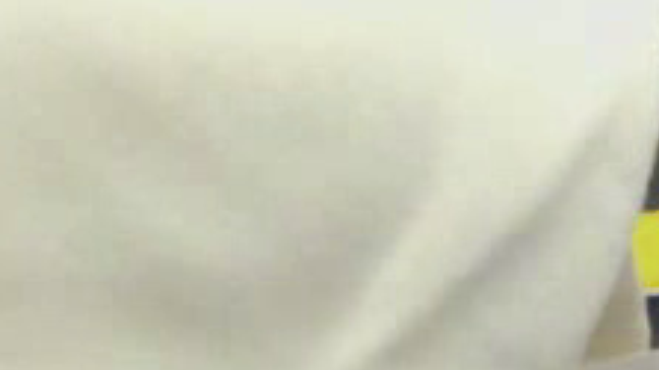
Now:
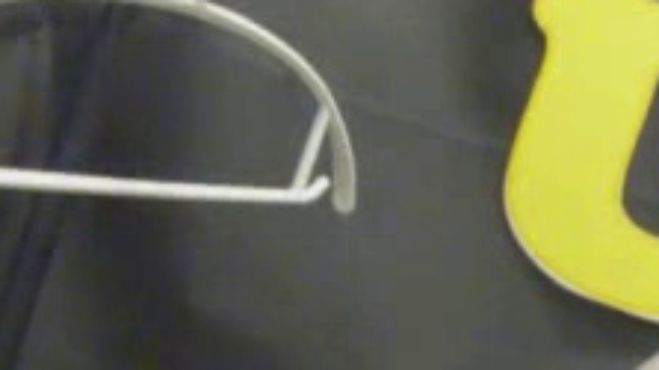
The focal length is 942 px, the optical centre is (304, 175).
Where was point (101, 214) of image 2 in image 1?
hidden
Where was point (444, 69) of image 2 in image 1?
hidden
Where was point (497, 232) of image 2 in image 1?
hidden
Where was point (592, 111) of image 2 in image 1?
hidden
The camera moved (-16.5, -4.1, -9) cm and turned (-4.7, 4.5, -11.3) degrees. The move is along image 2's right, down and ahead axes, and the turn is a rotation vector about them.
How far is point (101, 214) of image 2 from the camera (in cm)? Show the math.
Match in image 1: hidden, so can't triangulate
Depth by eye ≈ 100.2 cm
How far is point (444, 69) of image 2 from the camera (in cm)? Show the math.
Match in image 1: hidden, so can't triangulate
Depth by eye ≈ 93.4 cm
